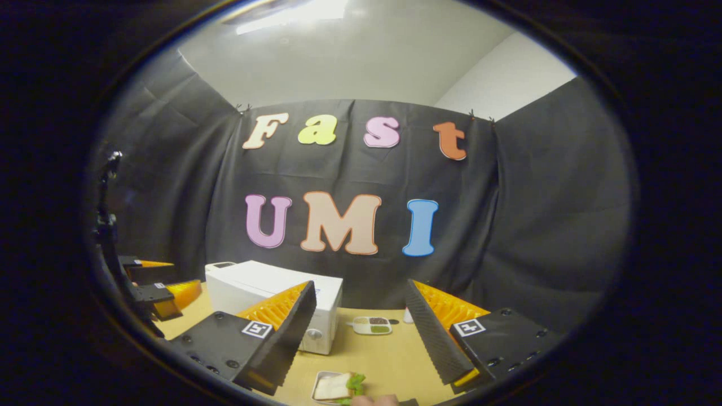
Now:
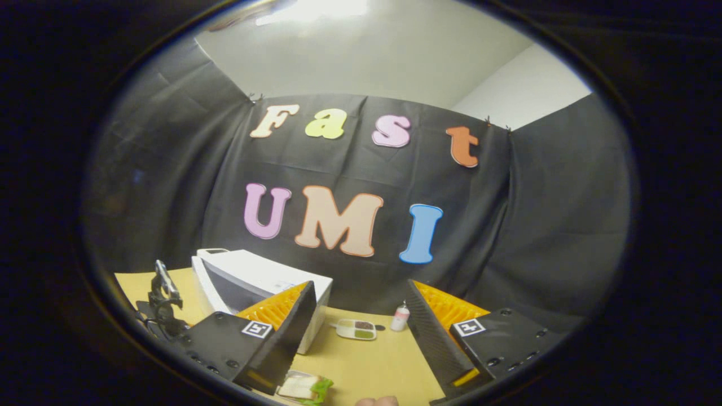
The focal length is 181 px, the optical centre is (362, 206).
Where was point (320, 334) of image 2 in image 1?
[339, 333]
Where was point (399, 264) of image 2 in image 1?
[403, 258]
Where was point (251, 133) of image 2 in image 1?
[243, 144]
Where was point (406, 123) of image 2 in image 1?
[395, 123]
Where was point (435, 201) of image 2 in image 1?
[430, 195]
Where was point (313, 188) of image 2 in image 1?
[312, 193]
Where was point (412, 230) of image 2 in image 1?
[411, 225]
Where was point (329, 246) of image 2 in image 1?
[335, 248]
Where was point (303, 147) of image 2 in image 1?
[298, 155]
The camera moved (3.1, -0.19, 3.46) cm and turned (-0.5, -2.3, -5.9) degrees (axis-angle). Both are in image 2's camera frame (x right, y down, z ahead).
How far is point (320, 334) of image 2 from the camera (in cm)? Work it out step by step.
Match in image 1: (339, 333)
Lens distortion: too large to triangulate
Estimated depth ~ 49.2 cm
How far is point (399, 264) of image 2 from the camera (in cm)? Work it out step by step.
Match in image 1: (403, 258)
Lens distortion: too large to triangulate
Estimated depth ~ 74.5 cm
